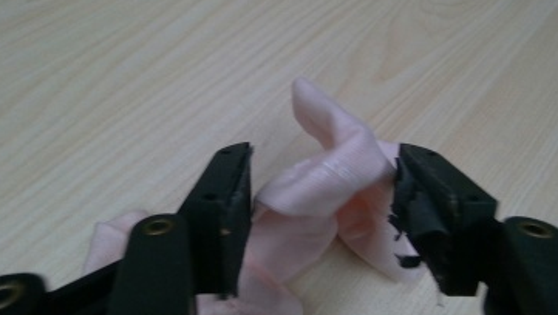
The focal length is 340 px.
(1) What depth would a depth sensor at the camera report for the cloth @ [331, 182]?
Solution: around 0.087 m
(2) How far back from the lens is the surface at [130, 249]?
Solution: around 0.064 m
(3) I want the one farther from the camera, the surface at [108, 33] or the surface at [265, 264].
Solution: the surface at [108, 33]
